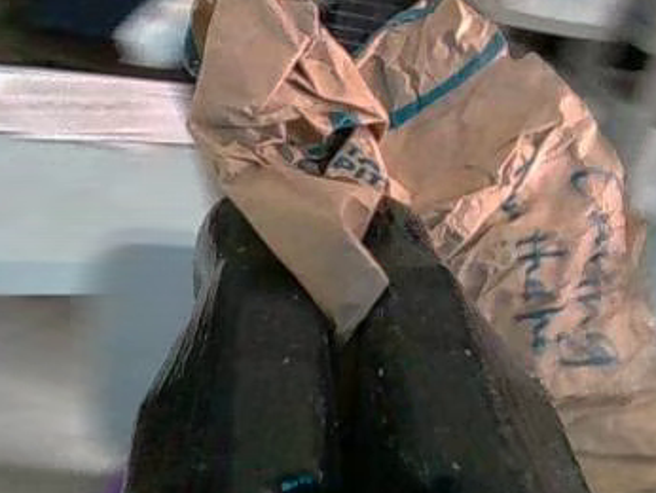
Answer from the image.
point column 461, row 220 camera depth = 4.8 in
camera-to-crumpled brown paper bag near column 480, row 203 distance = 4.9 in
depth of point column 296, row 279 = 2.8 in
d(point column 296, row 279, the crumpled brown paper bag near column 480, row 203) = 2.4 in
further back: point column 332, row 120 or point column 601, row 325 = point column 601, row 325
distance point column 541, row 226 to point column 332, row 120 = 2.2 in
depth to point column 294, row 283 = 2.7 in
